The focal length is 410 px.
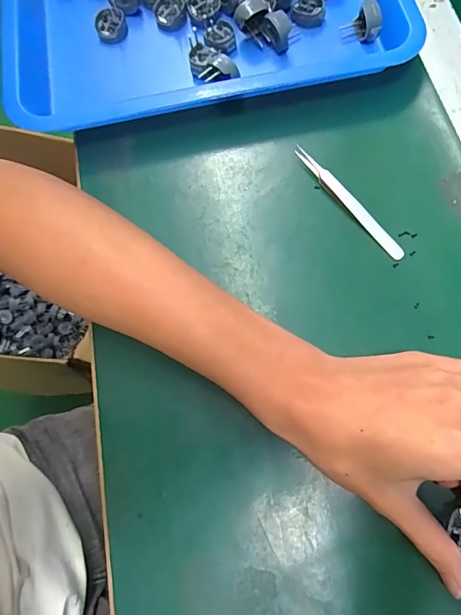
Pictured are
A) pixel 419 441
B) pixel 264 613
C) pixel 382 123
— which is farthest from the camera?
pixel 382 123

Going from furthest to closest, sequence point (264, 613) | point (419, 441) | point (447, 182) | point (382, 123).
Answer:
point (382, 123) → point (447, 182) → point (264, 613) → point (419, 441)

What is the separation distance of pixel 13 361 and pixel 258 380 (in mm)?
577

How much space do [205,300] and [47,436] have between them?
330 mm

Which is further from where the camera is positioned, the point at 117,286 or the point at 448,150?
the point at 448,150

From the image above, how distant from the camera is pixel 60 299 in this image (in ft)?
0.882

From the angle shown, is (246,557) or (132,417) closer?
(246,557)

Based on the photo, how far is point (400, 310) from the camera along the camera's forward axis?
0.906ft

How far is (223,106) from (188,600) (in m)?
0.346

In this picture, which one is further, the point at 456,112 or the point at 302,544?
the point at 456,112

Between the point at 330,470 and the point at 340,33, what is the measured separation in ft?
1.153

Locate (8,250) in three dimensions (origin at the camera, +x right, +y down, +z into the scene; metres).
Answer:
(-0.133, -0.035, 0.260)

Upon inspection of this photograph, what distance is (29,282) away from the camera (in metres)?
0.270

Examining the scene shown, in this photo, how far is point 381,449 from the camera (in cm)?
20.4

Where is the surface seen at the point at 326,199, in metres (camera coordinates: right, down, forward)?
(0.073, -0.082, 0.306)

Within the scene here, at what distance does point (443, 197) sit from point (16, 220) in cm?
28.6

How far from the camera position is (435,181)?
0.294 metres

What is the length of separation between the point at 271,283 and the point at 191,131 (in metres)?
0.150

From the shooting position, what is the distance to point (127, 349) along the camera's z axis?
0.280m

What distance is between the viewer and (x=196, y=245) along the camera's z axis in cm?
30.5

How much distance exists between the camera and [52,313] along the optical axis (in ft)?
2.834

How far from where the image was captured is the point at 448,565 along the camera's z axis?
216mm

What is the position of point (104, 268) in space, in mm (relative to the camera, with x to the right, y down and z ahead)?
(-73, -24, 250)
